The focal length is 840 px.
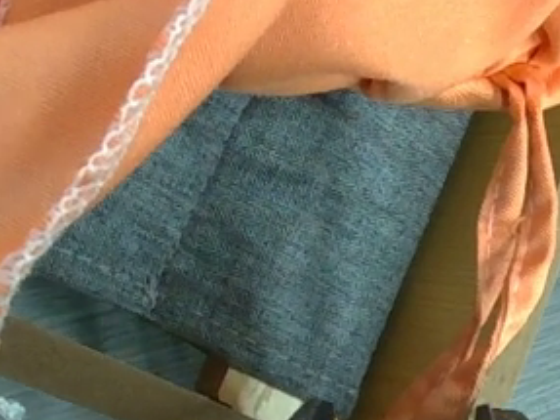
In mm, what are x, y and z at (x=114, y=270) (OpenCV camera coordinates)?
(-31, 12, 170)

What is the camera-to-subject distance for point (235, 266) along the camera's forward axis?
17.5 centimetres

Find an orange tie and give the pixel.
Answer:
(512, 290)

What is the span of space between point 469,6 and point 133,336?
10.0cm

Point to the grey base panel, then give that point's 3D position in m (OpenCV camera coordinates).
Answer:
(287, 251), at (0.002, 0.009, 0.177)

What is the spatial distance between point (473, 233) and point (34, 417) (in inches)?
5.01

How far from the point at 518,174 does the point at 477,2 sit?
0.098 ft

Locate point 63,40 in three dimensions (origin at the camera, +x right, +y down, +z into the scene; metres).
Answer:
(-0.022, -0.017, 0.095)

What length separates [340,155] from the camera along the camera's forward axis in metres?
0.182

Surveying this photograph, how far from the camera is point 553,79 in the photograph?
145mm

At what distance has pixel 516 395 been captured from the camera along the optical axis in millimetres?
318

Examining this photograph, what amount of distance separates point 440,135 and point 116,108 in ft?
0.372

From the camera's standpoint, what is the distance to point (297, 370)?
6.91 inches

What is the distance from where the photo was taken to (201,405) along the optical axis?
5.81 inches

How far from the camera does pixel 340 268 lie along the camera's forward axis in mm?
182

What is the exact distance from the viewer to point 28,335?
13.4 cm
